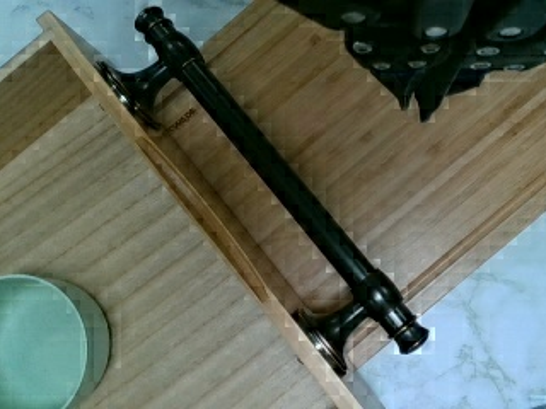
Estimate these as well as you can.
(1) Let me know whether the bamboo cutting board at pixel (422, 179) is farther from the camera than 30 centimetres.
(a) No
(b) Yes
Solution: (b) Yes
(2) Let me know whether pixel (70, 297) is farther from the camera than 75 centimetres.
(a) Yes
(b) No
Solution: (b) No
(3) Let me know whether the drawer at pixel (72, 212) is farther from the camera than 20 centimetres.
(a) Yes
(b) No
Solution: (a) Yes
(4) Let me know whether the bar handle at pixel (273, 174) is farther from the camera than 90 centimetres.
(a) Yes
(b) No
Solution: (b) No
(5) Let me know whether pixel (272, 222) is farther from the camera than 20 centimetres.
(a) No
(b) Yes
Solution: (b) Yes
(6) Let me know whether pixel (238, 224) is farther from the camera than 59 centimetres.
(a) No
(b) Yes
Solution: (a) No
